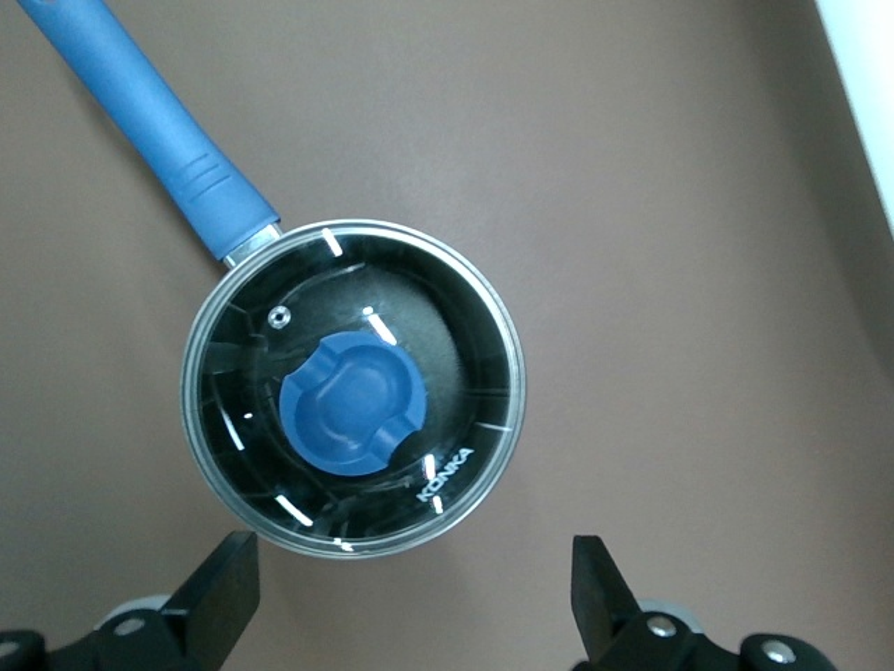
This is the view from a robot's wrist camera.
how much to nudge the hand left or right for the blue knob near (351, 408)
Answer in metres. For the blue knob near (351, 408): 0.032 m left.
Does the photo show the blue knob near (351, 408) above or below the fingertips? In the photo, the blue knob near (351, 408) is above the fingertips.
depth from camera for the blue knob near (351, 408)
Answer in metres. About 0.231 m.
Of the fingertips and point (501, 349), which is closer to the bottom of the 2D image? The fingertips are nearer the bottom of the 2D image than point (501, 349).
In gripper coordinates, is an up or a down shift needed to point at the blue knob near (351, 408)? The gripper should go up.
